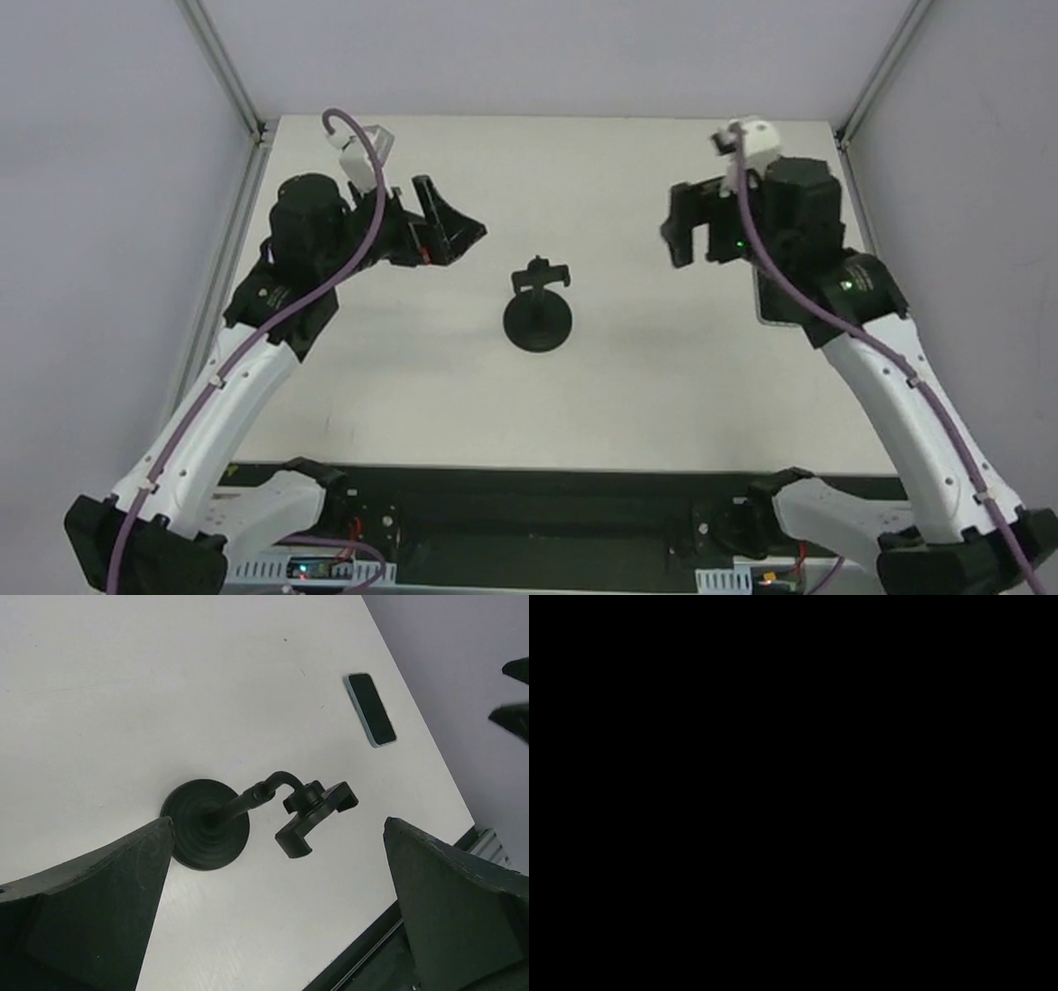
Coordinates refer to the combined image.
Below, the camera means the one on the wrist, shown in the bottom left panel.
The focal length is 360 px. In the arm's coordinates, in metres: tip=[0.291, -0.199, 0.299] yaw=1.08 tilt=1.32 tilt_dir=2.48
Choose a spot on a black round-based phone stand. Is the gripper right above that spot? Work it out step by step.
Black round-based phone stand: pixel (206, 826)
Spot straight below the gripper: (133, 886)
Gap right in the picture ≈ 0.070 m
Gap up in the picture ≈ 0.073 m
Picture right, in the arm's axes = (cos(yaw), sin(yaw)) = (cos(1.08), sin(1.08)) = (0.471, 0.882)
Picture up, in the arm's axes = (-sin(yaw), cos(yaw)) = (-0.882, 0.471)
Move = gap right × picture right + gap up × picture up = 0.070 × (0.471, 0.882) + 0.073 × (-0.882, 0.471) = (-0.031, 0.096) m
Target = tip + move = (0.291, -0.199) + (-0.031, 0.096) = (0.260, -0.103) m
Length of the move = √((-0.031)² + 0.096²) = 0.101 m
Lined up (within 0.02 m)? 0.101 ≥ 0.02, so no
